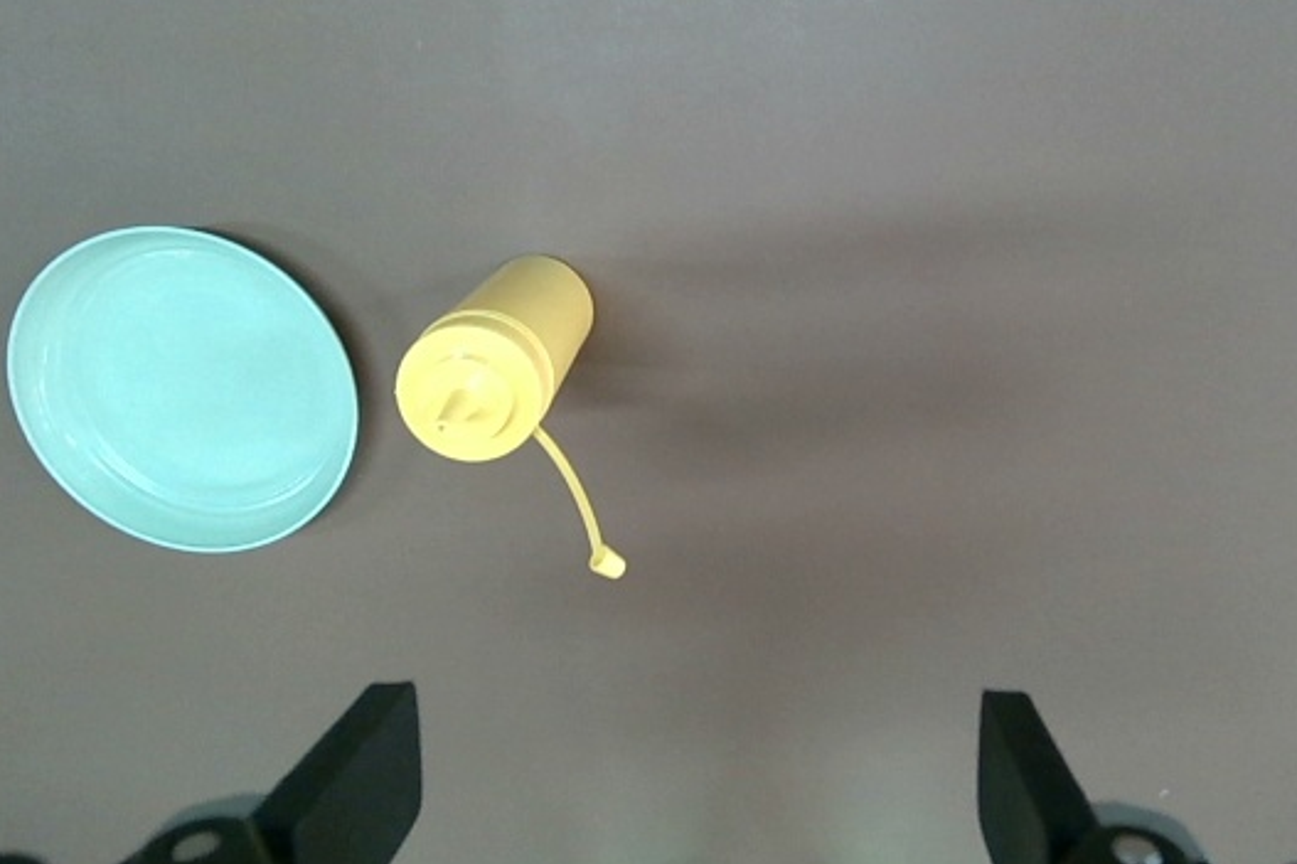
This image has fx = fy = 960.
how far away is the mint-green plate from the camera in this shot
Answer: 56.4 centimetres
how wide would u say the mint-green plate is
Answer: 20.0 centimetres
What's the distance between the yellow squeeze bottle located at (478, 382) and the mint-green plate located at (183, 382)?
Answer: 28.2 centimetres
Could you estimate how far the yellow squeeze bottle is from the camera?
Answer: 39.8 centimetres
